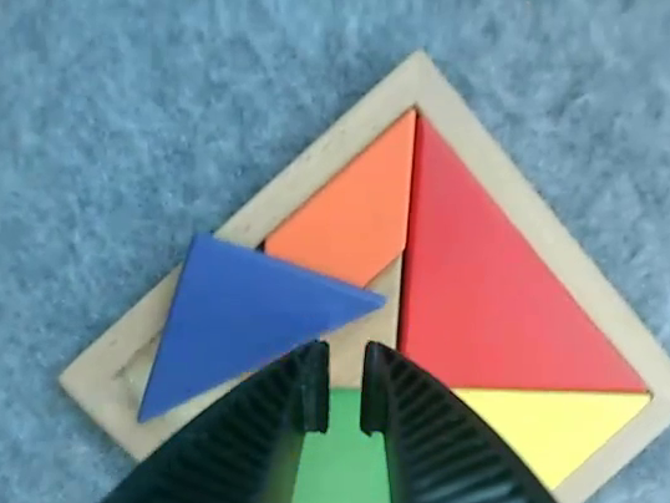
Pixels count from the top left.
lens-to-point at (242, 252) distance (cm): 14
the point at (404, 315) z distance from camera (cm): 14
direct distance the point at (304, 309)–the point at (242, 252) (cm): 2
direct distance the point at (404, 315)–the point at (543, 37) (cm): 8
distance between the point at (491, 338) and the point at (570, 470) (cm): 4
